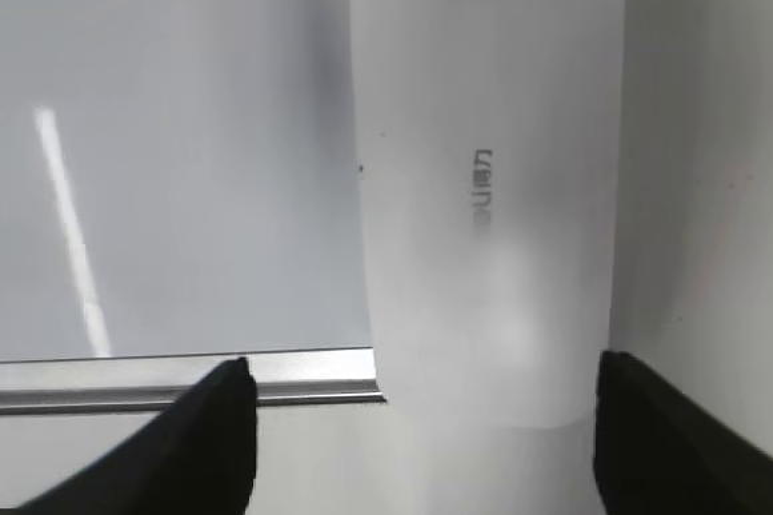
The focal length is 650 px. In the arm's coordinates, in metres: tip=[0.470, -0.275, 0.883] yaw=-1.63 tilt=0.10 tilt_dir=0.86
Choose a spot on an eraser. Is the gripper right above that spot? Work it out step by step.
Eraser: pixel (487, 207)
Where the gripper would land: (434, 297)
Offset right in the picture ≈ 0.013 m
Offset up in the picture ≈ 0.024 m
Picture right, in the arm's axes = (cos(yaw), sin(yaw)) = (cos(-1.63), sin(-1.63)) = (-0.059, -0.998)
Picture up, in the arm's axes = (-sin(yaw), cos(yaw)) = (0.998, -0.059)
Move = offset right × picture right + offset up × picture up = 0.013 × (-0.059, -0.998) + 0.024 × (0.998, -0.059) = (0.023, -0.014) m
Goal = tip + move = (0.470, -0.275) + (0.023, -0.014) = (0.493, -0.289) m
Length of the move = √(0.023² + (-0.014)²) = 0.027 m
Lined up (within 0.02 m)? 0.027 ≥ 0.02, so no
